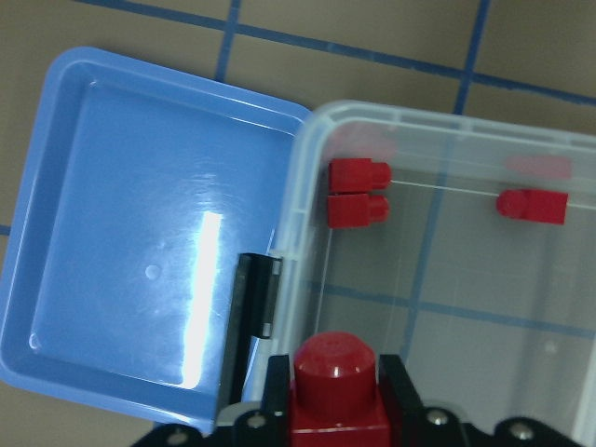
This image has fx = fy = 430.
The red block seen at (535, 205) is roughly 28 mm across.
